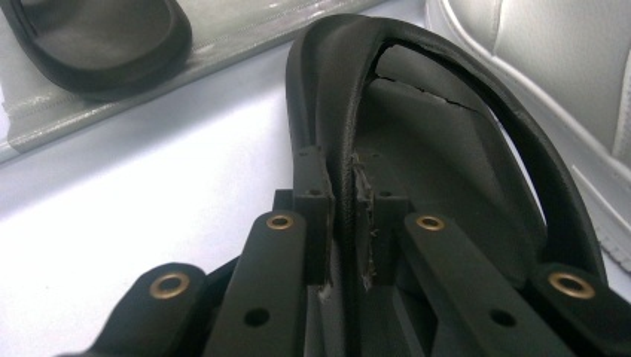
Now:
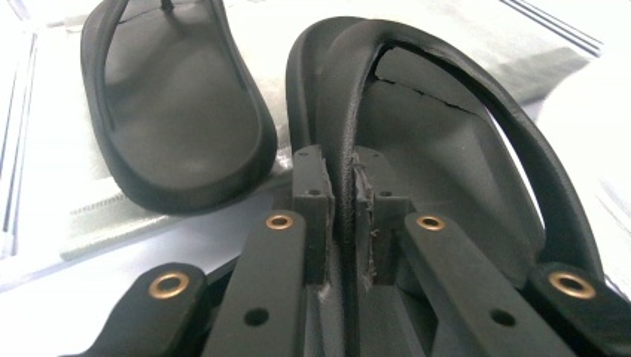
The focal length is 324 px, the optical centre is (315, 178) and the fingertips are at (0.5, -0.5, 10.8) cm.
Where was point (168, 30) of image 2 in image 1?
out of view
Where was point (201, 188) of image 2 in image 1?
[124, 67]
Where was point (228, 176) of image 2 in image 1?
[146, 56]
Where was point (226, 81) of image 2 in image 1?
out of view
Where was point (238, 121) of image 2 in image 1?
[153, 20]
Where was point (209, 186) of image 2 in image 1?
[130, 65]
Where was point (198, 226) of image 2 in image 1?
[137, 116]
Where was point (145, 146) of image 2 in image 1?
[69, 45]
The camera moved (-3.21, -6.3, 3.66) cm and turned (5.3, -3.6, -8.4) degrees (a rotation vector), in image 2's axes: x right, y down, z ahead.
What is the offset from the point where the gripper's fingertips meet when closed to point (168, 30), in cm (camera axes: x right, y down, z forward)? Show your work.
Match in image 1: out of view, so can't triangulate
Depth: about 25.0 cm
Right of the camera: about -11.4 cm
Down from the camera: about -11.6 cm
Offset = (right, down, depth) - fingertips = (-11.4, -11.6, 25.0) - (0.5, -0.5, 10.8) = (-11.9, -11.1, 14.2) cm
Between the fingers? no
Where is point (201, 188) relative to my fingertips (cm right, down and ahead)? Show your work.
Match in image 1: (124, 67)
Lens distortion: small
Corrected for the turn = (124, 67) rotated by (-5.3, 3.6, 8.4) degrees = (170, 79)
Disparity in y = 79 - 188 = -109 px
Pixels from centre = 79 - 178 = -99 px
Depth = (focal length * move down - pixels from centre * move ahead) / disparity = (324 * (-6.3) - (-99) * 3.66) / (-109) = (-2041.2 - (-362.34)) / (-109) = -1678.86 / (-109) = 15.4 cm
Right of the camera = (x - centre x) * depth / focal length = (201 - 315) * 15.4 / 324 = -5.4 cm
Down from the camera = (y - centre y) * depth / focal length = (188 - 178) * 15.4 / 324 = 0.5 cm
Offset = (right, down, depth) - fingertips = (-5.4, 0.5, 15.4) - (0.5, -0.5, 10.8) = (-5.9, 1.0, 4.6) cm
Between the fingers? no
